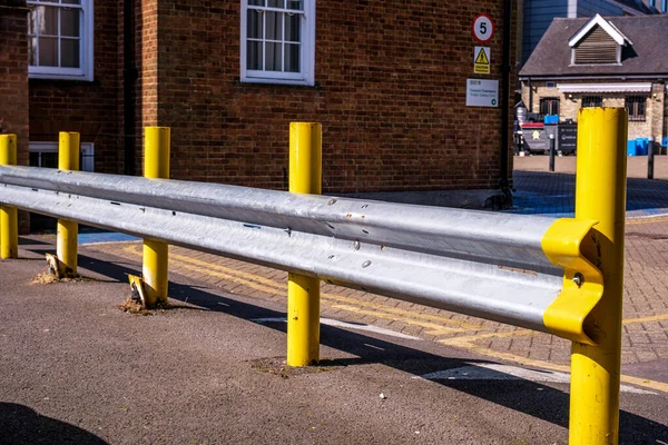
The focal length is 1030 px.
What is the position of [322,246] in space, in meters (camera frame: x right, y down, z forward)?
(-0.06, 0.11, 4.89)

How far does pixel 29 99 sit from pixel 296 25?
3922mm

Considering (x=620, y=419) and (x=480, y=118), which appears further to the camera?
(x=480, y=118)

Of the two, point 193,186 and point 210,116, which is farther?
point 210,116

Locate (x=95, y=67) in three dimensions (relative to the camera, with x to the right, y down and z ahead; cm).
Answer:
(-332, -216, 1430)

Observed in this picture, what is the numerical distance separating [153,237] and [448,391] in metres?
2.39

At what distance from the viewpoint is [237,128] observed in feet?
46.6

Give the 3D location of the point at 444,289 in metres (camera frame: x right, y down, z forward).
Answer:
(0.43, 0.26, 3.99)

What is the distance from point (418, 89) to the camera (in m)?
15.9

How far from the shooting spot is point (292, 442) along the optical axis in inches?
157

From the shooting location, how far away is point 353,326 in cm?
681

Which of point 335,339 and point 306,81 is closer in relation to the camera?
point 335,339

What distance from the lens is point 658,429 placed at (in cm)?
426

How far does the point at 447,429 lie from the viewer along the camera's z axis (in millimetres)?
4141

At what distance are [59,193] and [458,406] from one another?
434 centimetres

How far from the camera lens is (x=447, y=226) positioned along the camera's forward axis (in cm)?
393

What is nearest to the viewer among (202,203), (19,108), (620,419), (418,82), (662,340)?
(620,419)

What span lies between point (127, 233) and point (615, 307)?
4.15m

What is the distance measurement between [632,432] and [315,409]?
1315 millimetres

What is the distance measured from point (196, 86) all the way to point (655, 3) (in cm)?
6428

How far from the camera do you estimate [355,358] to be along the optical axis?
5441 mm

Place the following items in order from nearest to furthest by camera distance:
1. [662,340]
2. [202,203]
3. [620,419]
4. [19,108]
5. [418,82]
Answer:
1. [620,419]
2. [202,203]
3. [662,340]
4. [19,108]
5. [418,82]

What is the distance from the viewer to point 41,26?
14070 millimetres
